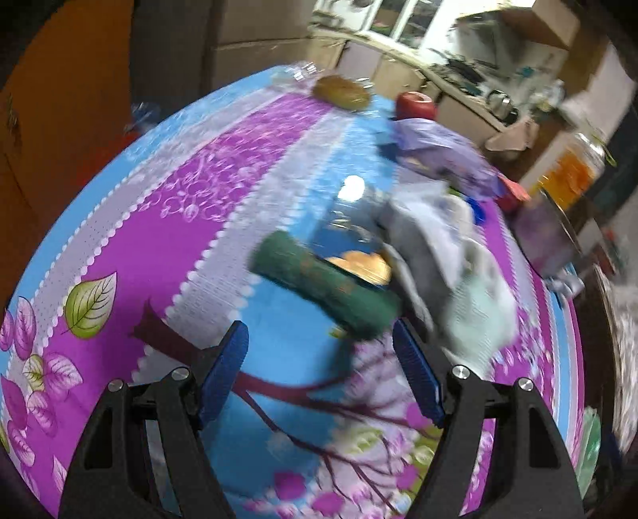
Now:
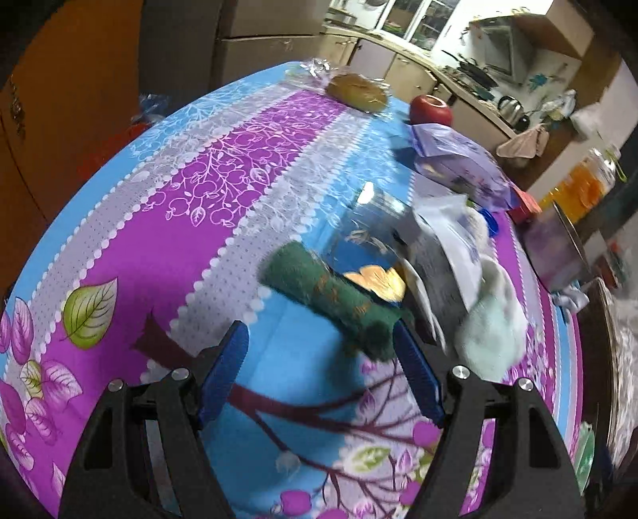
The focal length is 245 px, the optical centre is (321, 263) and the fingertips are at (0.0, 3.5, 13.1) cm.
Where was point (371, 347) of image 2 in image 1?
[358, 328]
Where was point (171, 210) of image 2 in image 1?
[166, 208]
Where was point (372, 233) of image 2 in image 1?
[354, 221]
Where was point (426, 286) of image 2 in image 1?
[410, 268]
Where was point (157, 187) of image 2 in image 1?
[153, 188]
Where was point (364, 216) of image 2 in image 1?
[347, 206]
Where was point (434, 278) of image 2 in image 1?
[416, 260]
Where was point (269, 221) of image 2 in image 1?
[257, 214]
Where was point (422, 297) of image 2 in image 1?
[406, 279]
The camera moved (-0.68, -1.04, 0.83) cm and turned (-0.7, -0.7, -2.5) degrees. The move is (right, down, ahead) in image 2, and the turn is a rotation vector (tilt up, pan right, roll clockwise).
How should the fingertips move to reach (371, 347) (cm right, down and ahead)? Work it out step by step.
Match in image 1: (358, 328)
Lens distortion: too large to triangulate
Depth ≈ 13.0 cm
Right of the camera ≈ 2.8 cm
Down from the camera ≈ 4.7 cm
Offset = (right, down, depth) - fingertips = (2.8, 4.7, 13.0) - (0.0, 3.5, 13.1) = (2.8, 1.2, -0.1) cm
Is that point where the fingertips would close? maybe
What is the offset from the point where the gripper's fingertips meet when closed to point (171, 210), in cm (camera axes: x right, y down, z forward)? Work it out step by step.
Match in image 1: (166, 208)
Lens distortion: too large to triangulate
Depth ≈ 14.4 cm
Right of the camera ≈ -10.4 cm
Down from the camera ≈ -3.7 cm
Offset = (right, down, depth) - fingertips = (-10.4, -3.7, 14.4) - (0.0, 3.5, 13.1) = (-10.4, -7.2, 1.3) cm
Is that point where the fingertips would close? no
